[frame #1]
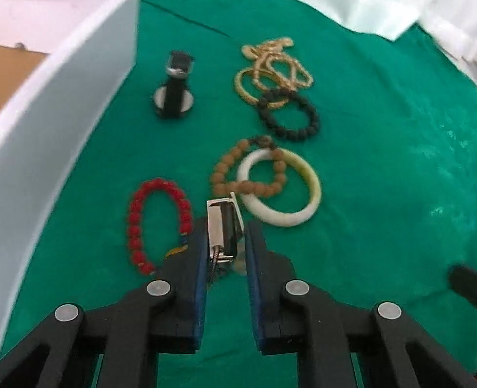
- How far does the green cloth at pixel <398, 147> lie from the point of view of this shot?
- Estimated at 34.2 centimetres.
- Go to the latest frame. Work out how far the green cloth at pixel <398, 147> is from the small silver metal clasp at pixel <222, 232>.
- They're about 31.5 centimetres apart.
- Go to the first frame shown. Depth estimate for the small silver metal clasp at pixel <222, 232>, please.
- The small silver metal clasp at pixel <222, 232> sits about 11.9 centimetres away.
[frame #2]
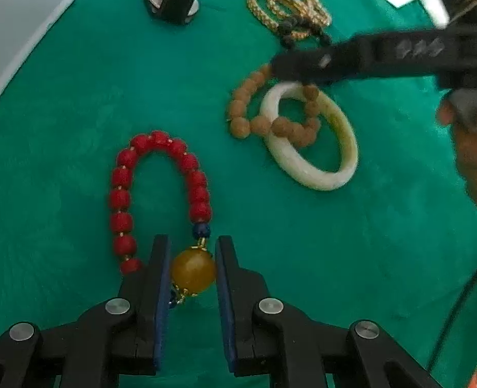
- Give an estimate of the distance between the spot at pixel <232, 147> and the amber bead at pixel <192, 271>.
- It's about 7.8 centimetres.
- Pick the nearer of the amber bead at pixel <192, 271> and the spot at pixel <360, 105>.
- Should be the amber bead at pixel <192, 271>.
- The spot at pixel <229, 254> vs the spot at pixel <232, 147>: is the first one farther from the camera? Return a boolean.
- false
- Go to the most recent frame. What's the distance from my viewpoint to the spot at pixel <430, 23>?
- 59.5 centimetres.
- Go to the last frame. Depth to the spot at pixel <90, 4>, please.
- Close to 15.8 centimetres.
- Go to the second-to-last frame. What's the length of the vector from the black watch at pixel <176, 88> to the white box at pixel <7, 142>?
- Estimated: 15.2 centimetres.
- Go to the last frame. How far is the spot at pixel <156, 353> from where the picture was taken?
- Around 6.8 centimetres.
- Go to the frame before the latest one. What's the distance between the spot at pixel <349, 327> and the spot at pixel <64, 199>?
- Roughly 21.6 centimetres.
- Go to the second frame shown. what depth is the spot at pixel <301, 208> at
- I'd say 17.7 centimetres.
